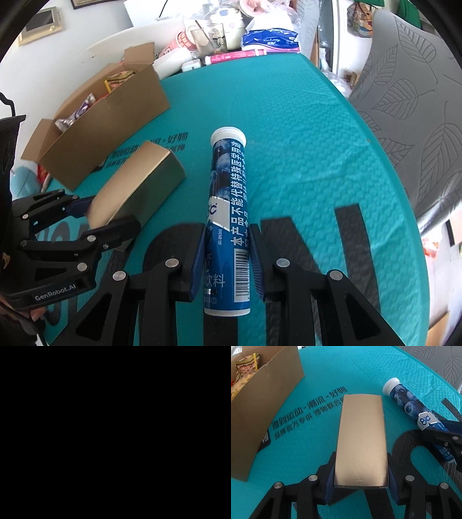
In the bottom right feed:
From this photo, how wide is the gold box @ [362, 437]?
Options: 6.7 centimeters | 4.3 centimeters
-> 4.3 centimeters
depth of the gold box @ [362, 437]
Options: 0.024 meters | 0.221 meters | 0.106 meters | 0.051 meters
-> 0.106 meters
